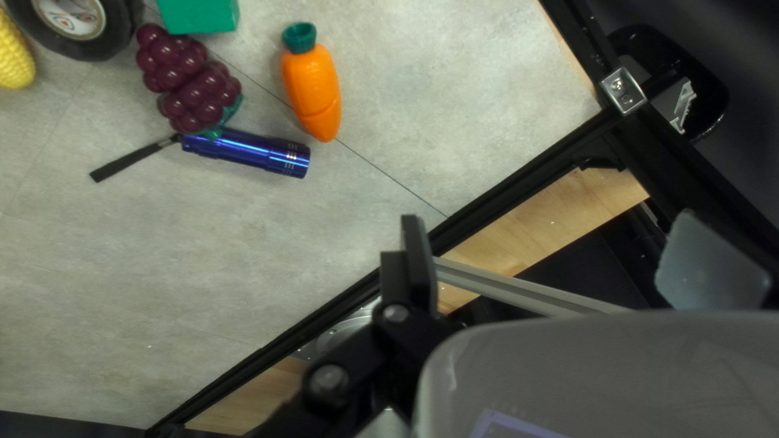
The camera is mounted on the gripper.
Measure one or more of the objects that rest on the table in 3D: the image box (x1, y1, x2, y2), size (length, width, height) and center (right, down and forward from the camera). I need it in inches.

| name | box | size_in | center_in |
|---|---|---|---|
| orange toy carrot | [282, 22, 341, 142] | [2.8, 1.2, 1.3] | [-1.9, -3.5, 11.2] |

